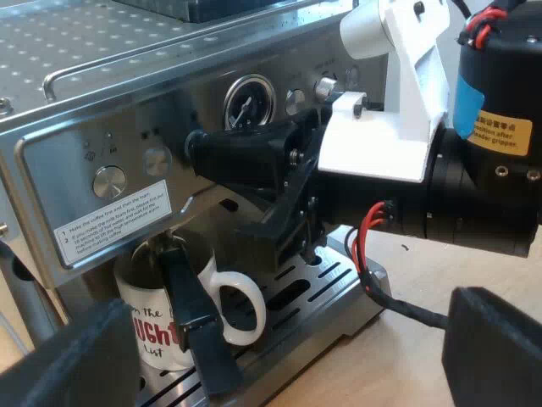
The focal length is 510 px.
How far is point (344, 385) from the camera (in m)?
0.486
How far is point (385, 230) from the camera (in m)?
0.253
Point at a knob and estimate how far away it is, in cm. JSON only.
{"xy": [110, 180], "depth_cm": 28.1}
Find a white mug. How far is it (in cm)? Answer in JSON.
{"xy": [138, 277], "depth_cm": 40.0}
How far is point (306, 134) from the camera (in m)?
0.281
